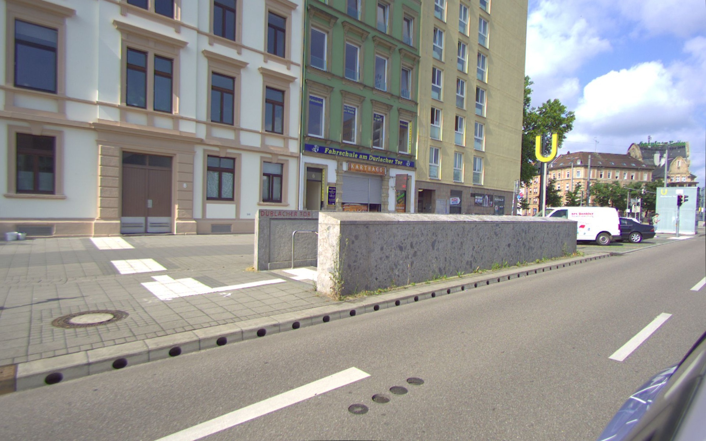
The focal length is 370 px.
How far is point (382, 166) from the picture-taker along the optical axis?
73.2 ft

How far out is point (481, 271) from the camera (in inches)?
347

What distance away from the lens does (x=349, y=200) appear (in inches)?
834

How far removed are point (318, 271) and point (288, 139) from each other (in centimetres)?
1335

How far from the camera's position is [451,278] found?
7905mm

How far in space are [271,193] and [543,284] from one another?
13.1 metres

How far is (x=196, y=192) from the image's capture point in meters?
15.5

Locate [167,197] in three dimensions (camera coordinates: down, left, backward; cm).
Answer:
(-71, 717, -1445)

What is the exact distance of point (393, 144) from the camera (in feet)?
75.7

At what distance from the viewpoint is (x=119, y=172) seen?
1370cm

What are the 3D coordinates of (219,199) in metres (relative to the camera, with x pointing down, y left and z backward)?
(-0.71, 5.71, -16.19)

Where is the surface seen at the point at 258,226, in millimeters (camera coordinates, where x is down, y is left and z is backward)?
(225, 1957, -7951)

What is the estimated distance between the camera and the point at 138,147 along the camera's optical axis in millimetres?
13746

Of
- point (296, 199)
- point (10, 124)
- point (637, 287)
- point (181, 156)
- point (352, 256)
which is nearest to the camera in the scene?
point (352, 256)

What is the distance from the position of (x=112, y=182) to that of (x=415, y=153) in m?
17.3

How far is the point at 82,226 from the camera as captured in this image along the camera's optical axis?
12.7m

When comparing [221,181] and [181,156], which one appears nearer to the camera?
[181,156]

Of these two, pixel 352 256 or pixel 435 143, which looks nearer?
pixel 352 256

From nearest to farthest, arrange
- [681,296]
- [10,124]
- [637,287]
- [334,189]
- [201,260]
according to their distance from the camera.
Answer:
[681,296] → [637,287] → [201,260] → [10,124] → [334,189]

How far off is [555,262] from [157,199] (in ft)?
47.2

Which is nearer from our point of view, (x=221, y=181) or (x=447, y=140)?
(x=221, y=181)

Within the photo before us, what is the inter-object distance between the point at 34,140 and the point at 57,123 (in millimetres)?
900

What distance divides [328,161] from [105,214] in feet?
34.4
